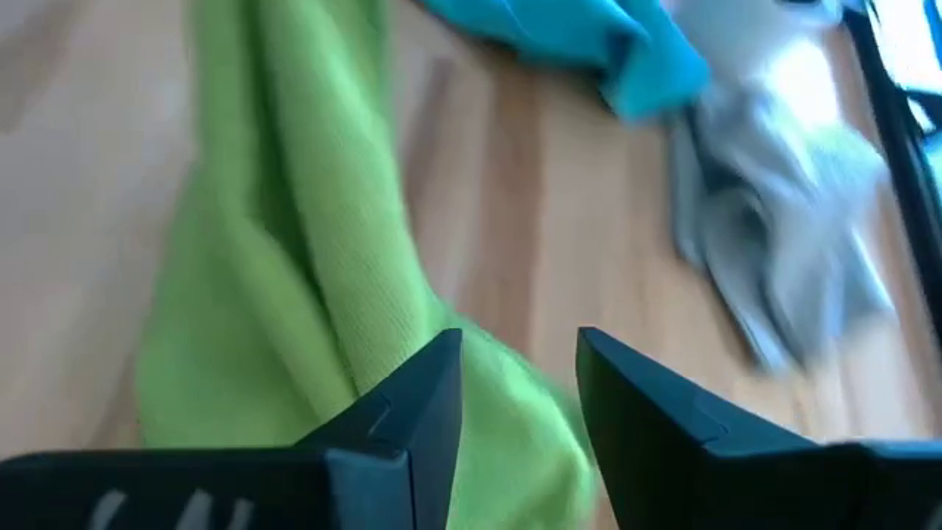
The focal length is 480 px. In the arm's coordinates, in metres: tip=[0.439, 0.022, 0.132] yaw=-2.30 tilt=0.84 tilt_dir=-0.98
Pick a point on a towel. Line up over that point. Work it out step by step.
Towel: pixel (773, 175)
Spot straight below the gripper: (419, 424)
Gap right in the image: about 0.208 m
Gap up in the image: about 0.153 m
Image right, in the arm's axes = (cos(yaw), sin(yaw)) = (cos(-2.30), sin(-2.30)) = (-0.666, -0.746)
Image up, in the arm's axes = (-sin(yaw), cos(yaw)) = (0.746, -0.666)
Move = gap right * image right + gap up * image up = 0.208 * (-0.666, -0.746) + 0.153 * (0.746, -0.666) = (-0.024, -0.257) m
Goal = tip + move = (0.439, 0.022) + (-0.024, -0.257) = (0.415, -0.235) m
Distance to move = sqrt((-0.024)^2 + (-0.257)^2) = 0.258 m
Already lined up (within 0.02 m)? 0.258 >= 0.02, so no
